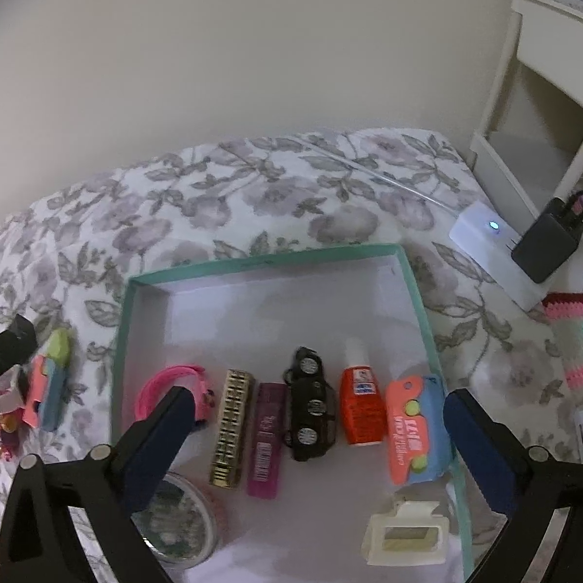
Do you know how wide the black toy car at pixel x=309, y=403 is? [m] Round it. 0.03 m.
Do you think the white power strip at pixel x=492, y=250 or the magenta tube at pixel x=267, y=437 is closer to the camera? The magenta tube.
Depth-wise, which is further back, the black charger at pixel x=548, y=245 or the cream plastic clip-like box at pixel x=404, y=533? The black charger.
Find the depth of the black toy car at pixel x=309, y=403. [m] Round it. 0.17 m.
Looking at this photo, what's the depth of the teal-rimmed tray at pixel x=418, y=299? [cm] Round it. 21 cm.
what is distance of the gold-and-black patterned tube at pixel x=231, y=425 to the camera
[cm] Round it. 18 cm.
